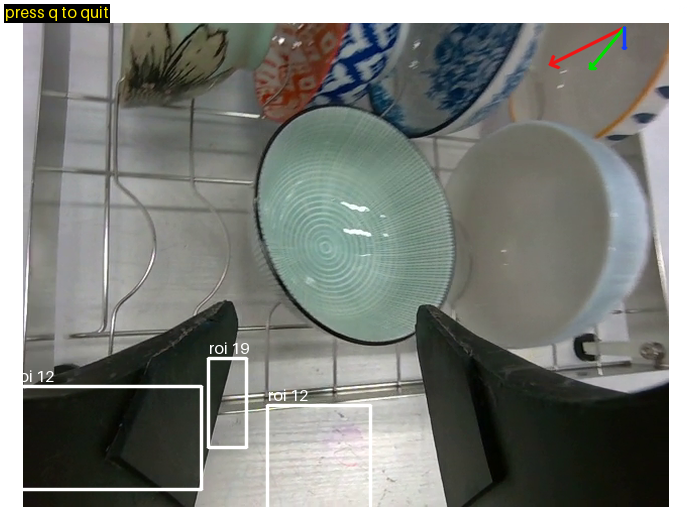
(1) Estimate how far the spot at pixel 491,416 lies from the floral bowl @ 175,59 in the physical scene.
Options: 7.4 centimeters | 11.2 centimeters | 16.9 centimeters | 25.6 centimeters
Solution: 16.9 centimeters
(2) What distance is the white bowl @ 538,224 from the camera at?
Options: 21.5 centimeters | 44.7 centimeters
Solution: 21.5 centimeters
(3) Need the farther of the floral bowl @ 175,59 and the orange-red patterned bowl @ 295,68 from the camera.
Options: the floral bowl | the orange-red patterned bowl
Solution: the orange-red patterned bowl
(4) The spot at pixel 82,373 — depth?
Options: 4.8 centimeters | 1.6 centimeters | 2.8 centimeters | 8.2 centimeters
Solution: 8.2 centimeters
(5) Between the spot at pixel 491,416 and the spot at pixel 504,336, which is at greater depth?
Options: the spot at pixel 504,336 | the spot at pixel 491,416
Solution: the spot at pixel 504,336
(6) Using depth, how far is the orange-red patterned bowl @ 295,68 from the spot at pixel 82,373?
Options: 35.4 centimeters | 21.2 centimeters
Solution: 21.2 centimeters
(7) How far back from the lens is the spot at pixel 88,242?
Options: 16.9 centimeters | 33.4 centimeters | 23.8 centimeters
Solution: 23.8 centimeters
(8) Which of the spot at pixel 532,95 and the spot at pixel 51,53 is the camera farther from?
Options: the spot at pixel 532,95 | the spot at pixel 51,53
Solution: the spot at pixel 532,95
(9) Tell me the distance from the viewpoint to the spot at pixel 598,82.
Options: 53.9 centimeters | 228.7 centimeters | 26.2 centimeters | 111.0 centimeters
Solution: 26.2 centimeters
